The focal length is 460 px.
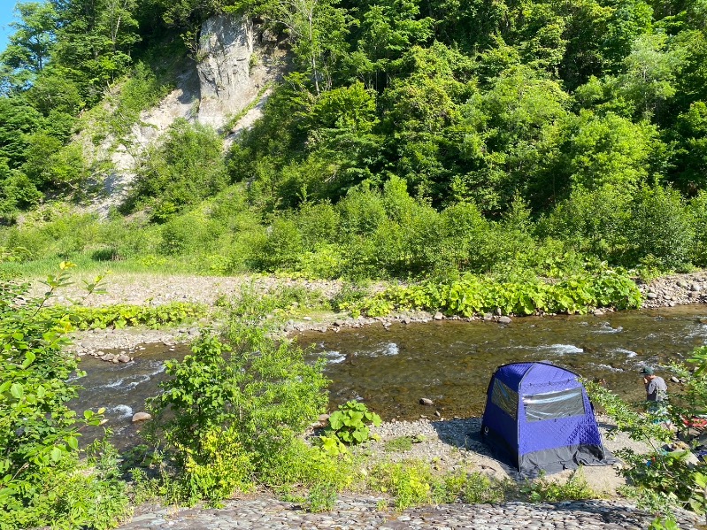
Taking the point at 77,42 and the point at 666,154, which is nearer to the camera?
the point at 666,154

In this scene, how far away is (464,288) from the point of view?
1729 cm

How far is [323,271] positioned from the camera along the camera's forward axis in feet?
69.3

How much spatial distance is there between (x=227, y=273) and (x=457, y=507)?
18.4 metres

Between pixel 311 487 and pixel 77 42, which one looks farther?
pixel 77 42

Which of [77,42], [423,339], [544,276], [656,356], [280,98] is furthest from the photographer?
[77,42]

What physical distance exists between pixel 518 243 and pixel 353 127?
583 inches

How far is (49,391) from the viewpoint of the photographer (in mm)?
4628

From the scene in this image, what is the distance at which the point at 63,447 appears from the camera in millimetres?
4288

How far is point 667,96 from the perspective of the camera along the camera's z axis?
75.7 feet

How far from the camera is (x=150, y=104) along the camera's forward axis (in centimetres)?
4255

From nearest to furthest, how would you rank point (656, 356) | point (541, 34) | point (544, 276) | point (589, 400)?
point (589, 400) < point (656, 356) < point (544, 276) < point (541, 34)

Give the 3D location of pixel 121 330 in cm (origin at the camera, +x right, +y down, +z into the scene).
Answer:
(-864, 244, 1701)

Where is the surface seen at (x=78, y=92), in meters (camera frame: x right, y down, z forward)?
(-26.14, -16.39, 43.37)

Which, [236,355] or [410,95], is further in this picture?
[410,95]

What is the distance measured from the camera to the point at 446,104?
26.7m

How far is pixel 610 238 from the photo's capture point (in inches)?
762

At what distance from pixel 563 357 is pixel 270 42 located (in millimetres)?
40953

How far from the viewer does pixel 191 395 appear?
21.9ft

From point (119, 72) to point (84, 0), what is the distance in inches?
360

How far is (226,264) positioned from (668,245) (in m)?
19.8

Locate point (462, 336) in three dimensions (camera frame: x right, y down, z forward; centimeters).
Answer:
(360, 237, 1510)

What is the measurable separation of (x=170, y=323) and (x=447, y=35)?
29212 mm
